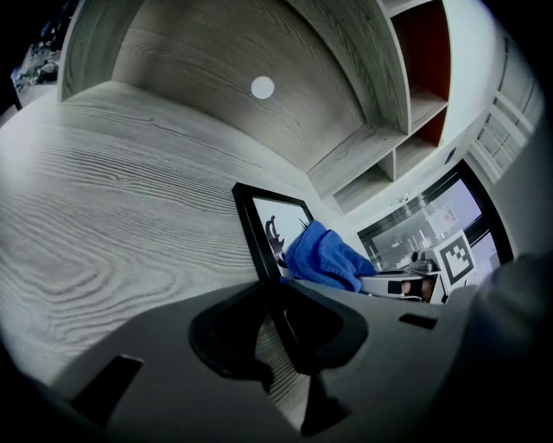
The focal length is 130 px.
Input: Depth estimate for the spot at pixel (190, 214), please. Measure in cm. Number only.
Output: 10.1
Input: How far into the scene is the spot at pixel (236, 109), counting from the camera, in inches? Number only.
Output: 9.2
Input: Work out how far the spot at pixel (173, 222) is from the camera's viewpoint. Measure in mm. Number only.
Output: 86
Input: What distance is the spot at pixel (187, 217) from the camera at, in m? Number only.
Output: 0.097
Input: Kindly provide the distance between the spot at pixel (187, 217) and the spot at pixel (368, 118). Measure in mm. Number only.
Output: 514
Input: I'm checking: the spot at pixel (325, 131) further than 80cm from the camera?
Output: no
